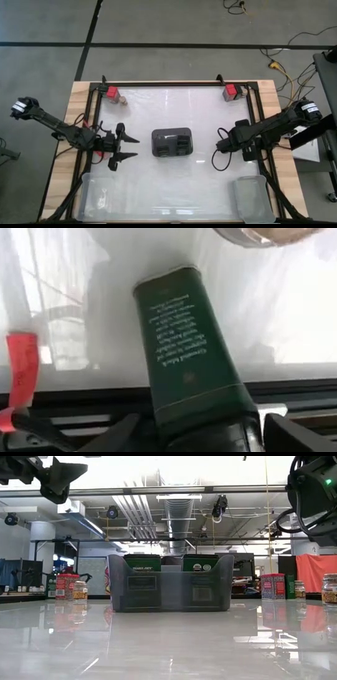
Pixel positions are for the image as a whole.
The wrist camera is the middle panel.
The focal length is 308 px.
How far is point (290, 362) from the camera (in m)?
0.199
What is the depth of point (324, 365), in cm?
20.8
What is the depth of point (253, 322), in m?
0.168
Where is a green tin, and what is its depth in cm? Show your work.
Pixel: (187, 351)
Endpoints: (152, 402), (236, 370)
Size in pixels = sqrt((236 - 152)**2 + (402 - 370)**2) = 90 px
Actual size ~ 2.8 cm
Depth = focal length * actual size / size in pixels = 308 * 2.8 / 90 = 9.6 cm
